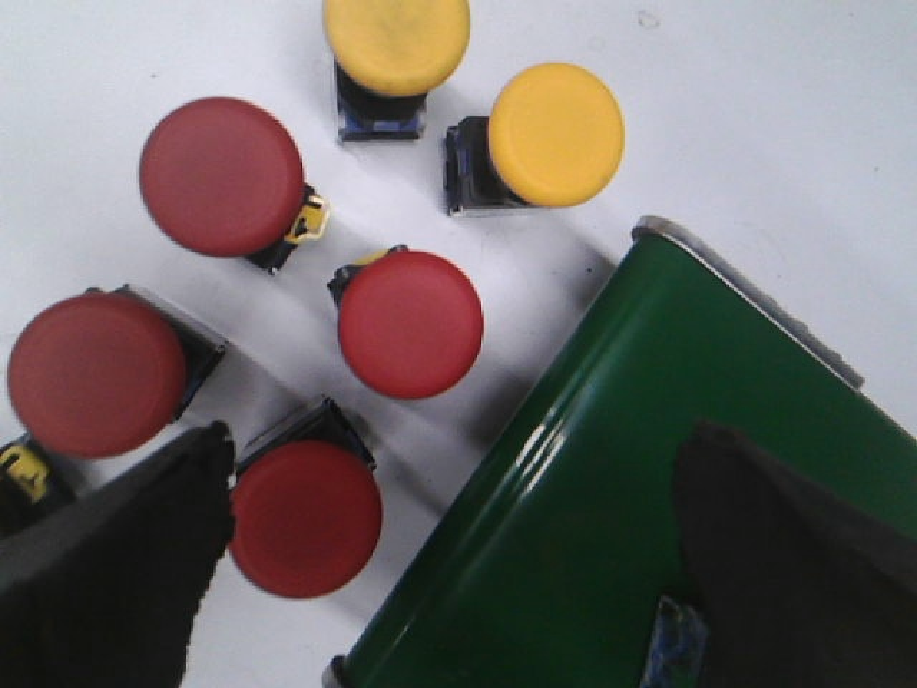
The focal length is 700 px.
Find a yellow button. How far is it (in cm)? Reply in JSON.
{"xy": [555, 129], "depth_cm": 18.9}
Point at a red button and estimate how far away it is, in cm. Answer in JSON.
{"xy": [221, 165], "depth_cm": 17.0}
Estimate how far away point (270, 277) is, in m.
0.247
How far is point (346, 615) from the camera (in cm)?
25.5
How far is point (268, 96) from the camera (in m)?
0.246
